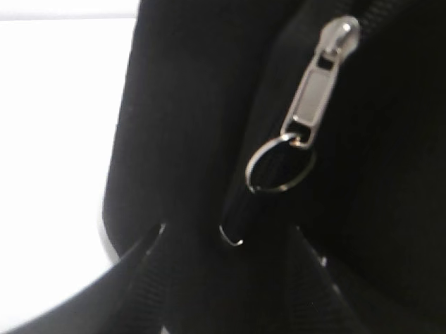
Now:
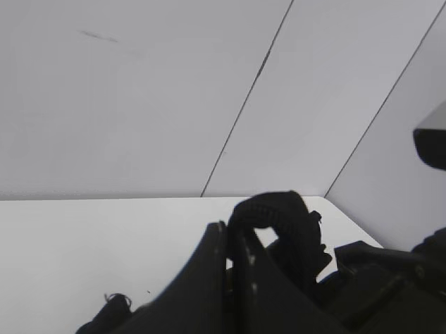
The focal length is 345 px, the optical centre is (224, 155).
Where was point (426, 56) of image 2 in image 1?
out of view
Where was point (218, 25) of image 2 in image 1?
out of view
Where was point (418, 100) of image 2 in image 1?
out of view
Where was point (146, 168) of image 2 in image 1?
out of view
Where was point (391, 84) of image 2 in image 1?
out of view
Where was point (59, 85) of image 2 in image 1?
out of view
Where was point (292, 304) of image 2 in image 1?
on the gripper
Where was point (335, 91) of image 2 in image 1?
out of view
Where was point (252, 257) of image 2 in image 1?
on the gripper
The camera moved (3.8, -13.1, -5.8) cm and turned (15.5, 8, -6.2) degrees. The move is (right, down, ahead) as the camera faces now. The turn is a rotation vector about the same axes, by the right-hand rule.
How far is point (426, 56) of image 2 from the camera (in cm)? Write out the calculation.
Same point in image 1: out of view, so can't triangulate
Depth by eye ≈ 69.5 cm
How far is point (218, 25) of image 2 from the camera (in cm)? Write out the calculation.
Same point in image 1: out of view, so can't triangulate
Depth by eye ≈ 47.8 cm
